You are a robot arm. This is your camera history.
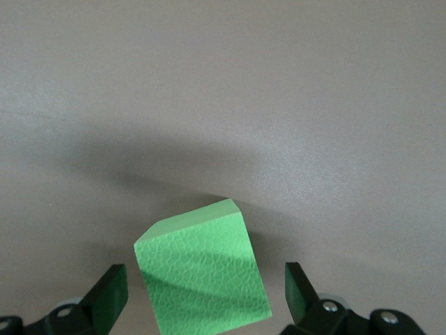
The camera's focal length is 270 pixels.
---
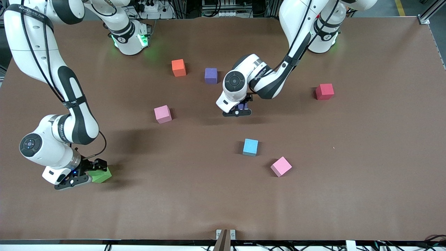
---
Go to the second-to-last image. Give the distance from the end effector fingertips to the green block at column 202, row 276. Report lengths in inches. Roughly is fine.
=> 1 inch.
